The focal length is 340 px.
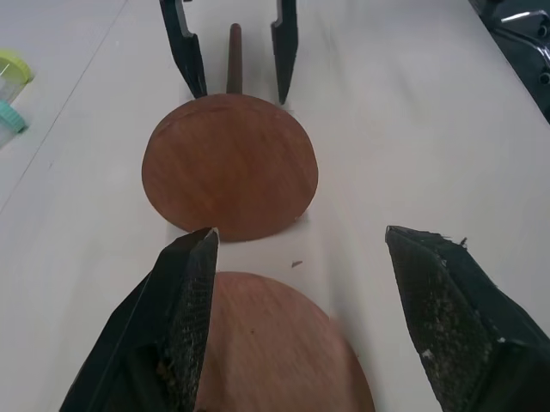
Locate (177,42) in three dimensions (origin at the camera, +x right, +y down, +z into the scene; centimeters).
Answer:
(-5.8, -9.8, 20.0)

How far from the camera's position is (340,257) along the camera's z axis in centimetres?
18.1

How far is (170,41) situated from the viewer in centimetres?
20.2

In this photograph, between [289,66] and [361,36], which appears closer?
[289,66]

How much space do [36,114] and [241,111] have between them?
28.4 centimetres

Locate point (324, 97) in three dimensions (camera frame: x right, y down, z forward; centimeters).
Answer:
(3.7, -8.2, 25.3)

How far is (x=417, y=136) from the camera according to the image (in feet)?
0.72

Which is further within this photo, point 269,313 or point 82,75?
point 82,75

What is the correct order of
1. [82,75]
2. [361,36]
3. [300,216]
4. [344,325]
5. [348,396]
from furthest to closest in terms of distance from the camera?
[82,75] → [361,36] → [300,216] → [344,325] → [348,396]

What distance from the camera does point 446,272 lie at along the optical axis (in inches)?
2.74

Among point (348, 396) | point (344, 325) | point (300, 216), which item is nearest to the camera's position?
point (348, 396)

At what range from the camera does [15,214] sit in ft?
0.82

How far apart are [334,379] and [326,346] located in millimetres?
14

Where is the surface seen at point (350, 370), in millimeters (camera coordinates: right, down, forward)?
(31, 69, 141)

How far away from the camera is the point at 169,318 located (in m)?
0.06

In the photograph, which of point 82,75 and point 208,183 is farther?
point 82,75

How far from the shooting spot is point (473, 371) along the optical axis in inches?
2.45

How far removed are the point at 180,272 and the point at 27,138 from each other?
0.31 meters

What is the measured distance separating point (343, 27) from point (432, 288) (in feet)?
0.95

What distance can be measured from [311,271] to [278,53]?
0.430 feet

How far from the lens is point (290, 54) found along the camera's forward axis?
20.6 cm

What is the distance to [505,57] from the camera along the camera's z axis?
0.829 feet

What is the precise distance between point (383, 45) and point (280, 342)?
0.25 metres
